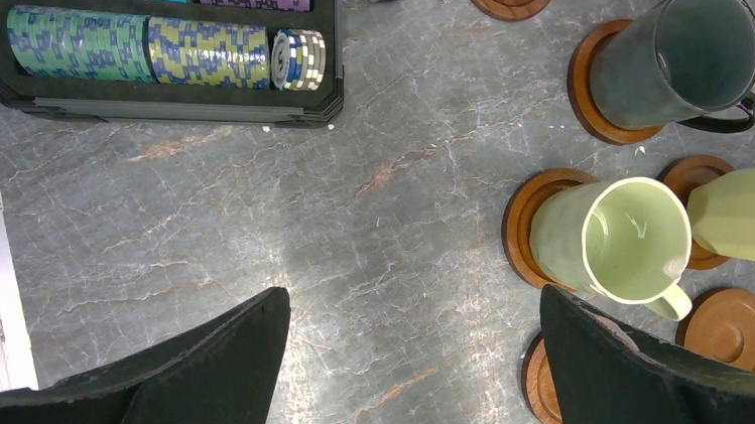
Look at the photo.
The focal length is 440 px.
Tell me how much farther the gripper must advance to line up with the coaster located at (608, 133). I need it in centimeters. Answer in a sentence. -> The coaster located at (608, 133) lies ahead of the gripper tips, along the gripper axis, by 23.7 centimeters.
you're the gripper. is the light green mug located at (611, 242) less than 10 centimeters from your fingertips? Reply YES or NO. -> NO
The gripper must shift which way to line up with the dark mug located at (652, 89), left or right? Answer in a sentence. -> With the gripper as reference, the dark mug located at (652, 89) sits to the right.
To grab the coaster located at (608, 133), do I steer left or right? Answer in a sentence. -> Relative to the gripper, the coaster located at (608, 133) is on the right.
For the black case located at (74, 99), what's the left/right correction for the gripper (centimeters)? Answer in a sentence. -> The side offset from the fingertips to the black case located at (74, 99) works out to 20.6 centimeters to the left.
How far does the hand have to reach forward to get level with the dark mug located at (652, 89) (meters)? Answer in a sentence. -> Looking down the gripper's axis, the fingertips are behind the dark mug located at (652, 89) by 0.202 meters.
